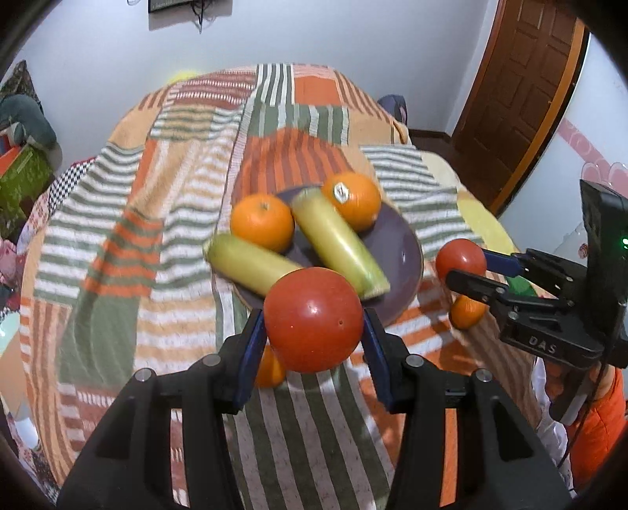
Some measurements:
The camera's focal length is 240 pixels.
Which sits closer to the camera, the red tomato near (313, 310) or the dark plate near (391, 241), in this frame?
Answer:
the red tomato
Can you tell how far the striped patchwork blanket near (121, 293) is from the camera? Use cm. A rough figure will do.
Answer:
around 18 cm
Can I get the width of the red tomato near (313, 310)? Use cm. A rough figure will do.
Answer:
around 4 cm
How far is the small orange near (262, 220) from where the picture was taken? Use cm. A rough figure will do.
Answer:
around 21 cm
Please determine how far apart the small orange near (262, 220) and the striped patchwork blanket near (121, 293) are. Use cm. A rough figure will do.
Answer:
around 17 cm
